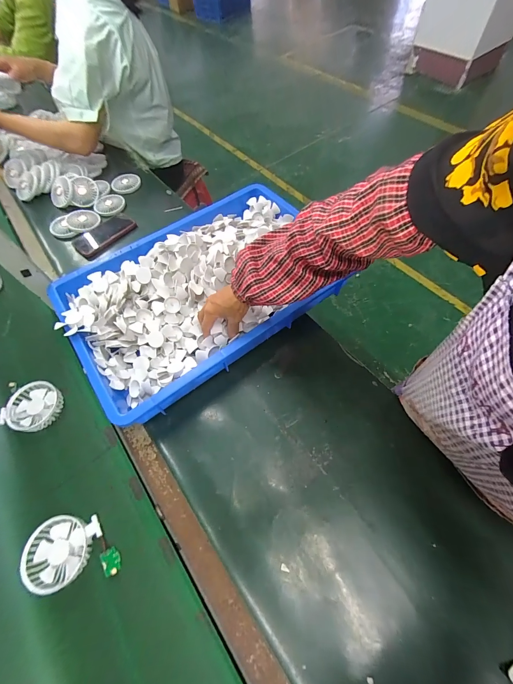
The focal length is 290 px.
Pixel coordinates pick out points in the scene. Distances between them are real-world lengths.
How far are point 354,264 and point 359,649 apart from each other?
498 mm

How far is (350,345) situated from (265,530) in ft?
3.510

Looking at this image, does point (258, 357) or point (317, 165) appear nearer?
point (258, 357)

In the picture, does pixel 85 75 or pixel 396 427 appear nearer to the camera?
pixel 396 427

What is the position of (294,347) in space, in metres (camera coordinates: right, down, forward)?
(0.078, 0.011, 0.591)

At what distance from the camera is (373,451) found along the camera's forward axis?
478mm

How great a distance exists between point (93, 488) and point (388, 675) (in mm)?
473

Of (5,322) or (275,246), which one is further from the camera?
(5,322)

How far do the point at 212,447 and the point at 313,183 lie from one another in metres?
2.004

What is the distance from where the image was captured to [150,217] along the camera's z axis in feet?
2.710

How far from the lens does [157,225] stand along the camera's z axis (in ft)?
2.714

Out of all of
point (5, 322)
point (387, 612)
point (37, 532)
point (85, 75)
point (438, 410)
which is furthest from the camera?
point (85, 75)

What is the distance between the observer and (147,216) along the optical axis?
825 mm

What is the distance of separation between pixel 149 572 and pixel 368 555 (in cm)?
31.4

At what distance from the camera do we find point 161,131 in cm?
101.6

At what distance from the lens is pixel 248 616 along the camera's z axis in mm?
380

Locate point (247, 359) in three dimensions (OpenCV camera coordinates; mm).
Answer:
(-18, 34, 578)

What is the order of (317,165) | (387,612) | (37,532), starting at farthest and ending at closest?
(317,165)
(37,532)
(387,612)

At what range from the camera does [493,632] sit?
365 millimetres

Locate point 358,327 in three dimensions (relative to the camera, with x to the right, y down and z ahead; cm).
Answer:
(50.0, -6.9, 140.6)

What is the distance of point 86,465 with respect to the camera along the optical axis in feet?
1.596

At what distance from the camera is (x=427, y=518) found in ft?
1.418

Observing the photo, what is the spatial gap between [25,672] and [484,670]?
0.613 meters
